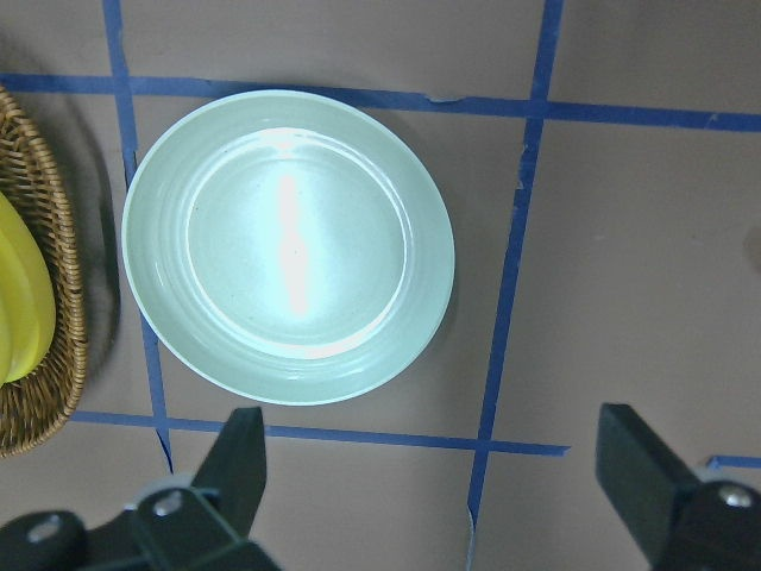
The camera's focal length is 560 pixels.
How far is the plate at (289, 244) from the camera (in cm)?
33.1
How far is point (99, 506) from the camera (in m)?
0.446
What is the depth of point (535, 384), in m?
0.386
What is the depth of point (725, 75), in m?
0.304
